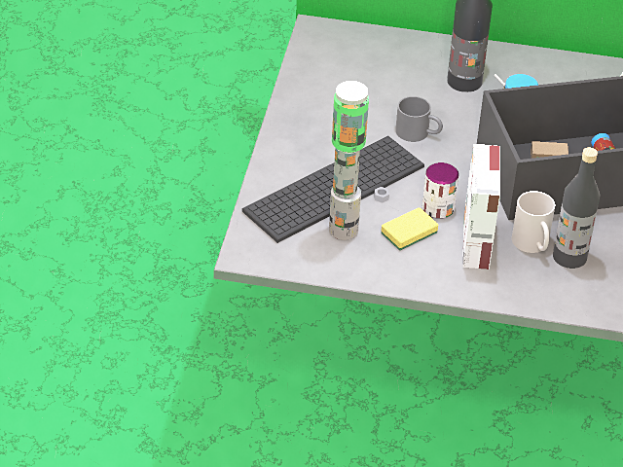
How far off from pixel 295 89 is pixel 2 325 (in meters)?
0.999

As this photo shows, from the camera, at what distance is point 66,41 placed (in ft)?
17.186

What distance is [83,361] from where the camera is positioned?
4237 millimetres

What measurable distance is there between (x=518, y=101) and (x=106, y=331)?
4.099ft

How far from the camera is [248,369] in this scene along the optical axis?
13.902 ft

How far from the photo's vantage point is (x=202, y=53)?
5218mm

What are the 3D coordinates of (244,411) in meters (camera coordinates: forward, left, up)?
(4.133, 0.166, -0.443)

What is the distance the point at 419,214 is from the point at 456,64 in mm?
511

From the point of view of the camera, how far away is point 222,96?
505.9 cm

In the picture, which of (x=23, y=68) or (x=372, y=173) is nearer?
(x=372, y=173)

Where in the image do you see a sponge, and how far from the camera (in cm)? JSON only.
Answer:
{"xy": [409, 229], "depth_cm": 367.5}

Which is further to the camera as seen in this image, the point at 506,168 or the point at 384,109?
the point at 384,109

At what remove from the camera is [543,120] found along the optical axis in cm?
390.6

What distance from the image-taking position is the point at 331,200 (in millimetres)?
3623

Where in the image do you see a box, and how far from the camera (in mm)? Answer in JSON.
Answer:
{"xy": [481, 206], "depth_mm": 3504}

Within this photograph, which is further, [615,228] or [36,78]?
[36,78]

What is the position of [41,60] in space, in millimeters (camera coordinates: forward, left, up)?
(5159, 840, 537)

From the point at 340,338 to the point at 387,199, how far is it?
658mm

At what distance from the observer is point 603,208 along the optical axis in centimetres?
378.7
